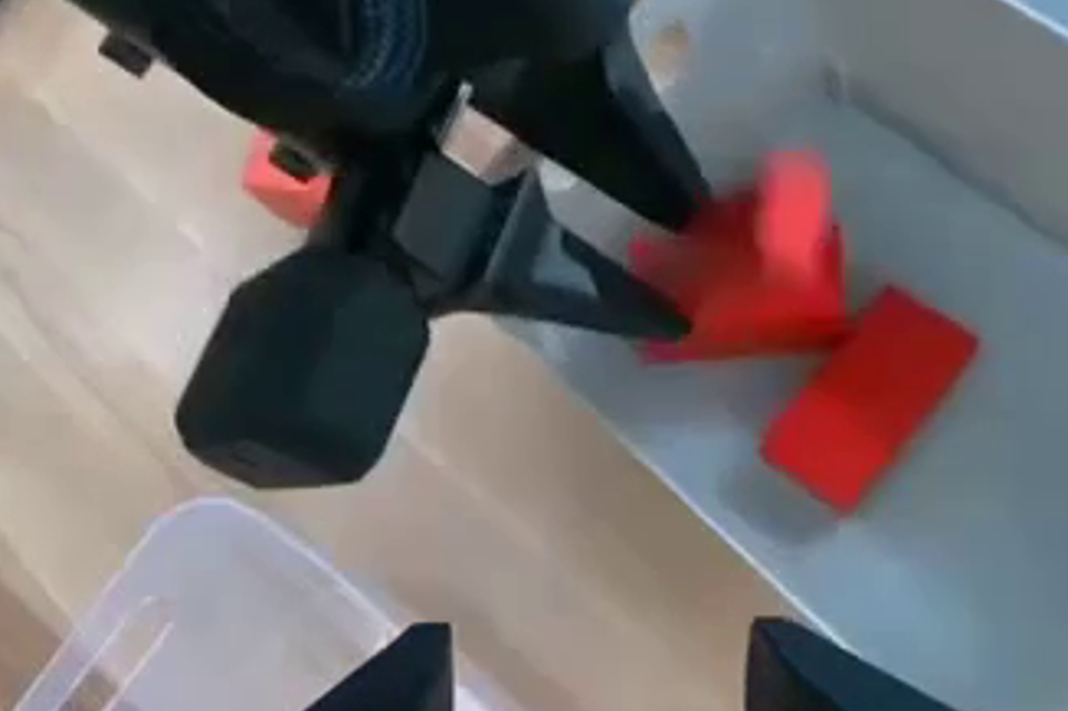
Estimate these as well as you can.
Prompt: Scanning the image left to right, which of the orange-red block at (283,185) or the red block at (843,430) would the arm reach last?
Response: The red block.

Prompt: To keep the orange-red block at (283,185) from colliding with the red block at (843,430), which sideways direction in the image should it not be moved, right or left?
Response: Right.

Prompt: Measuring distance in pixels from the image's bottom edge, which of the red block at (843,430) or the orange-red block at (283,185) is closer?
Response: The red block.

